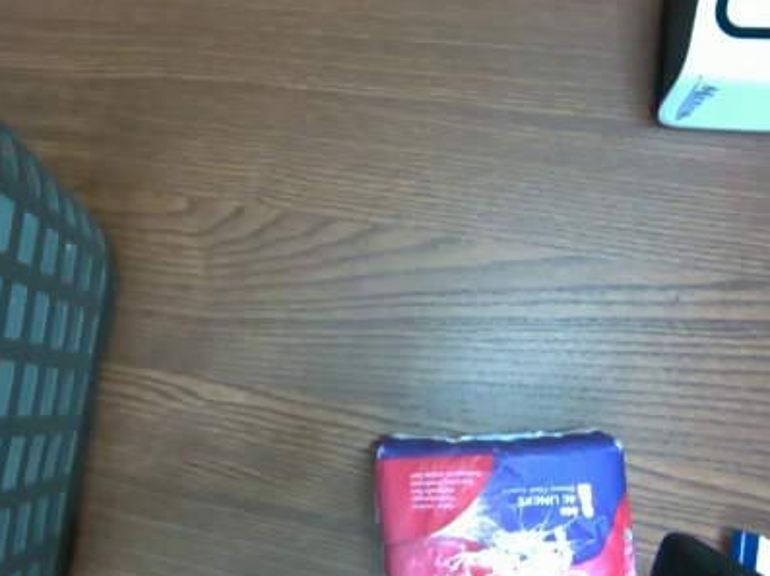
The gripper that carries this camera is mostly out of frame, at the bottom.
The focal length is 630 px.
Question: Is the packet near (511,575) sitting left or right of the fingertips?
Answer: right

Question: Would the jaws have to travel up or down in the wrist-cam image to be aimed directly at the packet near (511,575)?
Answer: down

